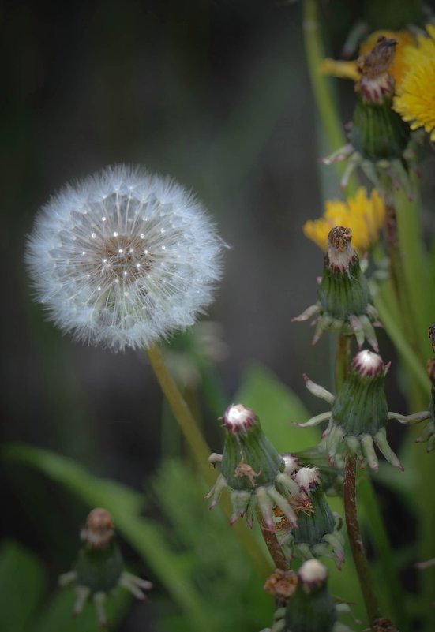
The estimated width of the dandelion seed near x=124, y=259 is 1.7 in.
The distance from the camera to the dandelion seed near x=124, y=259 is 10.4 in.
